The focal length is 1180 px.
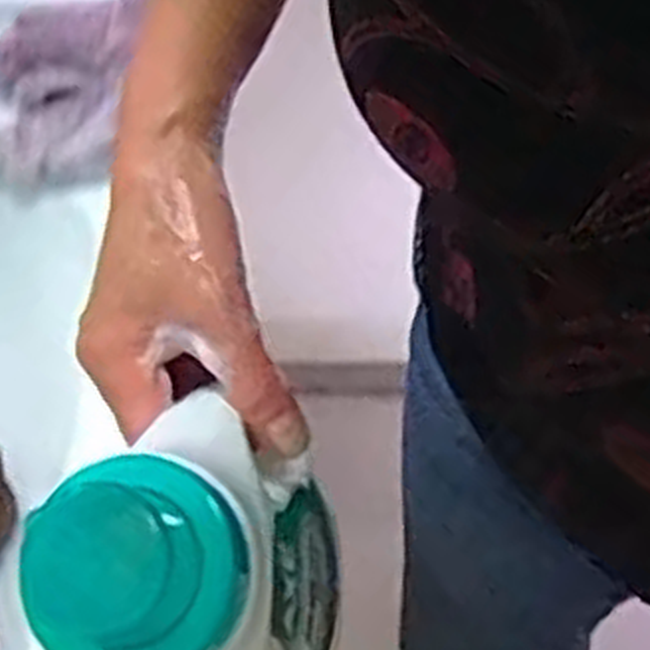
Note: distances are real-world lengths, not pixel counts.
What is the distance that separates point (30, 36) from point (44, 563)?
0.57 meters

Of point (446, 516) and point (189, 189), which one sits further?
point (446, 516)

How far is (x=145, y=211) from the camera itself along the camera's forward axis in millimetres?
430

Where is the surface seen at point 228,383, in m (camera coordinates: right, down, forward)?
(-0.034, 0.020, 0.423)

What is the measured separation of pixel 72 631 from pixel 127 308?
0.422 feet

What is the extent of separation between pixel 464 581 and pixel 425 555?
2.11 inches

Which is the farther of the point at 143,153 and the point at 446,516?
the point at 446,516

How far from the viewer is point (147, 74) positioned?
440 millimetres

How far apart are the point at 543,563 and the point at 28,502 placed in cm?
33.4

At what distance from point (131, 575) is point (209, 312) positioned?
109mm

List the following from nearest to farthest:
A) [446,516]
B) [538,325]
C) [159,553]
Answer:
[159,553] < [538,325] < [446,516]

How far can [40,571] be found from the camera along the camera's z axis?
1.123ft

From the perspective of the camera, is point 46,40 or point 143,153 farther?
point 46,40

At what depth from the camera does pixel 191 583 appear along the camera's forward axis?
0.34 meters

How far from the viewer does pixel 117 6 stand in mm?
795

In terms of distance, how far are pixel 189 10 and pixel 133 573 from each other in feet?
0.69

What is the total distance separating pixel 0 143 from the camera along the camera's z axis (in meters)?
0.79

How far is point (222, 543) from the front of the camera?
0.35 meters

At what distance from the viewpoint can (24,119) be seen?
31.00 inches

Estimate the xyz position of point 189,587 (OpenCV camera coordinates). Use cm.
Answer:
(-3.9, 7.4, 34.4)

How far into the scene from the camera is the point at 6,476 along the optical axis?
79.6 cm

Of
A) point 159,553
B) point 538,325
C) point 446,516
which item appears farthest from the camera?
point 446,516

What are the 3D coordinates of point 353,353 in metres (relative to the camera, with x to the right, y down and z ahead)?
(0.037, 0.037, 1.546)
